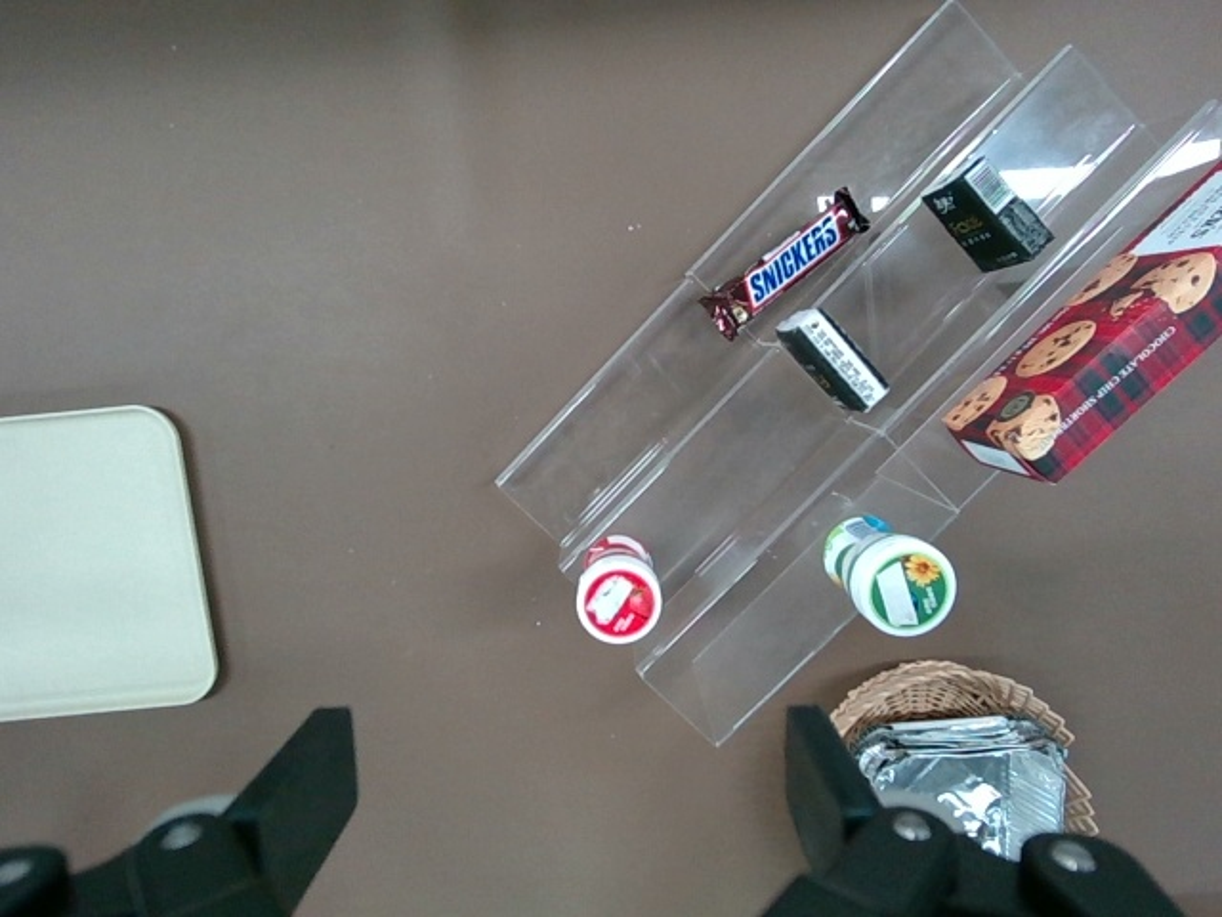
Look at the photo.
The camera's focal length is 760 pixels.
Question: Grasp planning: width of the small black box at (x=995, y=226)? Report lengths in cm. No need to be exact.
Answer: 5

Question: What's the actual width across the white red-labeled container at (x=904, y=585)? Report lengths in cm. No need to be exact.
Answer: 5

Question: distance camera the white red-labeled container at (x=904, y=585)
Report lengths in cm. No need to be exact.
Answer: 38

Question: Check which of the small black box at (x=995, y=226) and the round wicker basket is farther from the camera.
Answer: round wicker basket

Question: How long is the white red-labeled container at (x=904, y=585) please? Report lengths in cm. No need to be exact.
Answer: 8

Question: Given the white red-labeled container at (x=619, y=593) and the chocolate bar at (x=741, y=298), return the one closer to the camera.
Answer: white red-labeled container

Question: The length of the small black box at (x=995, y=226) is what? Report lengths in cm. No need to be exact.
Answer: 7

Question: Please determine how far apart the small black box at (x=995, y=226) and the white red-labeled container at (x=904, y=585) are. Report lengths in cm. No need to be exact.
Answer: 23

